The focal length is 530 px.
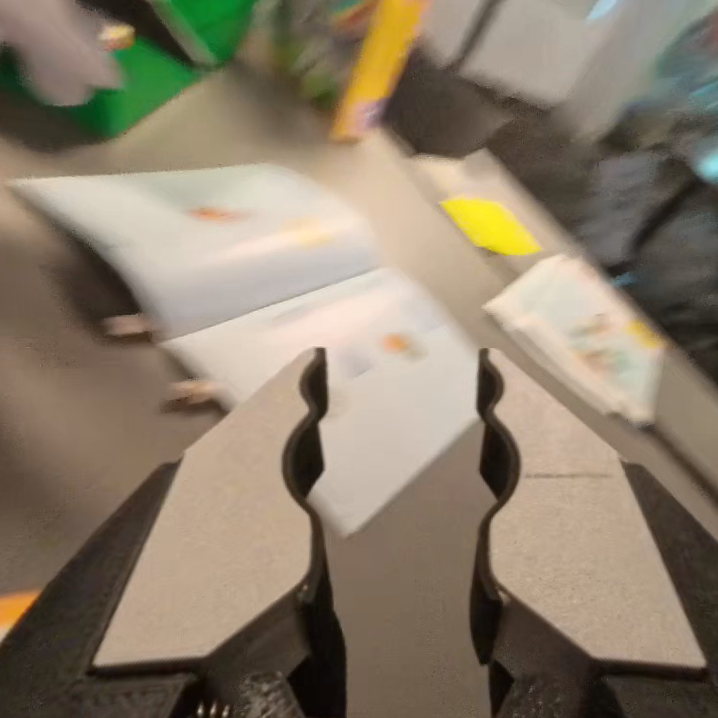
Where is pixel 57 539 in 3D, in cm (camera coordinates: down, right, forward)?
(6.2, -9.9, 18.1)

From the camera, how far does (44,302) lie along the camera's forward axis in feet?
0.818

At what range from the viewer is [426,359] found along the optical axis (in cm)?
32.8

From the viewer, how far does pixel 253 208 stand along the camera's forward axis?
0.344 metres

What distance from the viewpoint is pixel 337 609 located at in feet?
0.657

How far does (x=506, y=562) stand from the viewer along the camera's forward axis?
0.234 ft

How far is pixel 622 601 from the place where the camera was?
0.211ft

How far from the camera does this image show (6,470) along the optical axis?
0.628ft

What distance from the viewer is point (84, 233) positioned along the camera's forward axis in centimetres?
27.3

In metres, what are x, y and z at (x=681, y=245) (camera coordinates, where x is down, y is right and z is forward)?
(-0.855, 2.549, 4.009)

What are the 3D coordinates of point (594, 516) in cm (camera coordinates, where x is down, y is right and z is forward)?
(2.5, 3.7, 7.7)

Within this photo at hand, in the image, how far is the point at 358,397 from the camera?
0.927 feet
